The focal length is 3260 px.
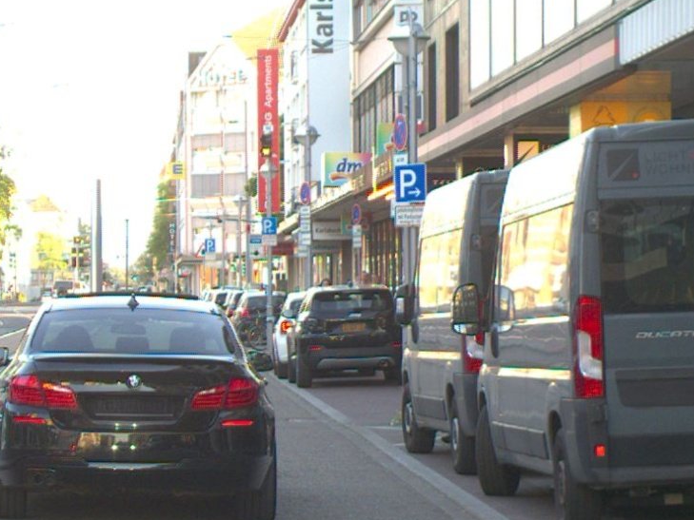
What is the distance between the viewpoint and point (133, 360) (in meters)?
20.0

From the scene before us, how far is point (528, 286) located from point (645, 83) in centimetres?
1037

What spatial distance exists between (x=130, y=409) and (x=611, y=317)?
117 inches

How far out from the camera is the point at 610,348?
19109mm

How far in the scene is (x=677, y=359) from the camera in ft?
62.8

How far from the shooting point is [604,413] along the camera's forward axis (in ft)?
63.0

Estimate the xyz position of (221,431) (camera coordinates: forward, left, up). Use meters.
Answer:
(19.90, 0.77, -1.04)

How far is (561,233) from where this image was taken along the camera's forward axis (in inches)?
841

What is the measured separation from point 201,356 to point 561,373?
8.69ft

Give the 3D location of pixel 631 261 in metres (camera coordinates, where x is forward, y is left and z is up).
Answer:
(19.16, -1.66, -0.01)

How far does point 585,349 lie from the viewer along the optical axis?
20.0 m

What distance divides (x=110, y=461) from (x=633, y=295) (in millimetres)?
3300

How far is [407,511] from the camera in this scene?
75.9 feet

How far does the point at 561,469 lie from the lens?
71.0 feet

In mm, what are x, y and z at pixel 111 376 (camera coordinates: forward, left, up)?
(19703, 1422, -704)

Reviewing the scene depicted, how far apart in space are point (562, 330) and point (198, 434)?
2.75 metres

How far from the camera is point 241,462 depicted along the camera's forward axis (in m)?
19.9
